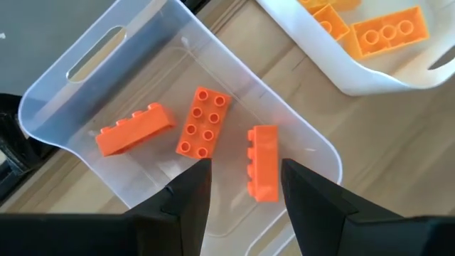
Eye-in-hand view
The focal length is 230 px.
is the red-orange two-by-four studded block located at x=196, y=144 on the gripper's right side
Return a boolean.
false
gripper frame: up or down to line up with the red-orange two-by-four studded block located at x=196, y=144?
down
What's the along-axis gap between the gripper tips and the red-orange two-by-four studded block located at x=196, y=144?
about 0.090m
